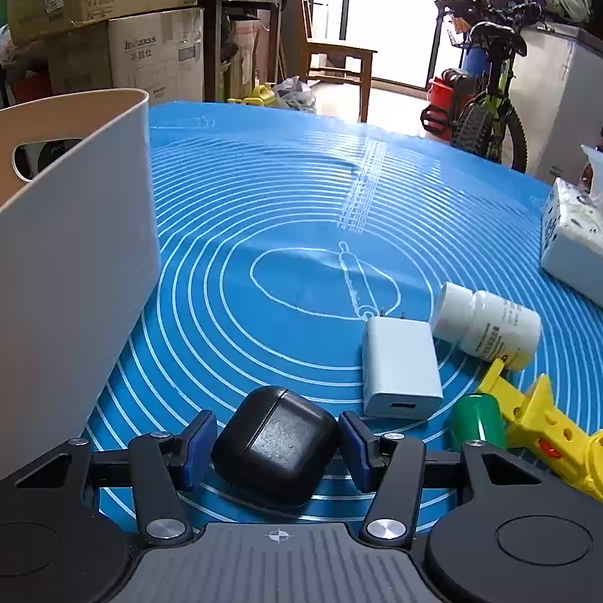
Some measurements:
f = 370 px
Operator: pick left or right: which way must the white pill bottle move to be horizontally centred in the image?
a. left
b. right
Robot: a
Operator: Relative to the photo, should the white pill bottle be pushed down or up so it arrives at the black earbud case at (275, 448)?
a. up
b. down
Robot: b
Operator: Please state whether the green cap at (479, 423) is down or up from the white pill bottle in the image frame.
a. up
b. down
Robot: b
